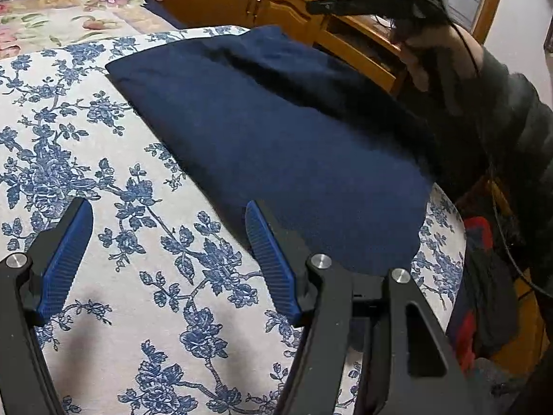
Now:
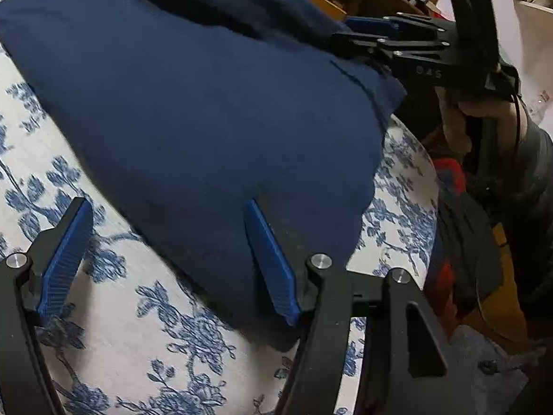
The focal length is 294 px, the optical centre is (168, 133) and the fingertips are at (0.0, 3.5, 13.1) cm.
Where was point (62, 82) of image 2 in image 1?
[196, 145]
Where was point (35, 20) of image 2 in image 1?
[155, 82]
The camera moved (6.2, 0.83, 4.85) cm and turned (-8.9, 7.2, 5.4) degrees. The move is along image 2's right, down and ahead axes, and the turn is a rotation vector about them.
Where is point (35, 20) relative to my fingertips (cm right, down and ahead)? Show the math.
Match in image 1: (155, 82)
Lens distortion: too large to triangulate
Estimated depth ≈ 21.6 cm
Right of the camera ≈ -11.2 cm
Down from the camera ≈ -9.5 cm
From the fingertips = (right, down, depth) - fingertips = (-11.2, -9.5, 21.6) - (0.0, 3.5, 13.1) = (-11.2, -13.0, 8.5) cm
Between the fingers? no
